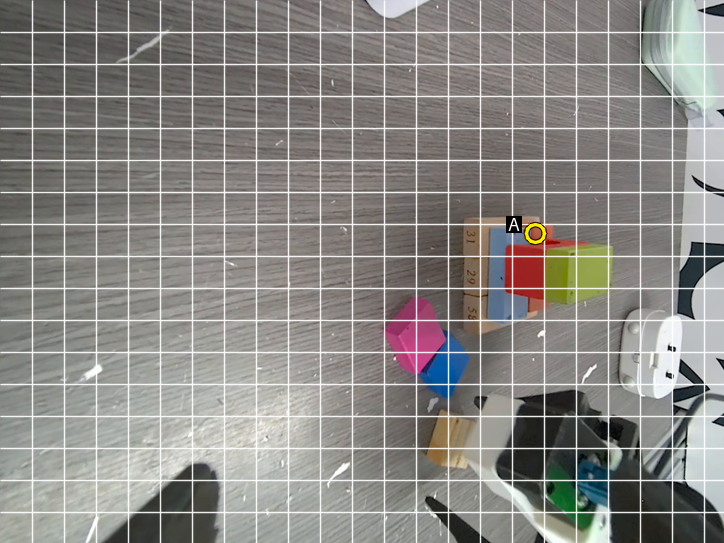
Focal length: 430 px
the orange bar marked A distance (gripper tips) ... 9.4in
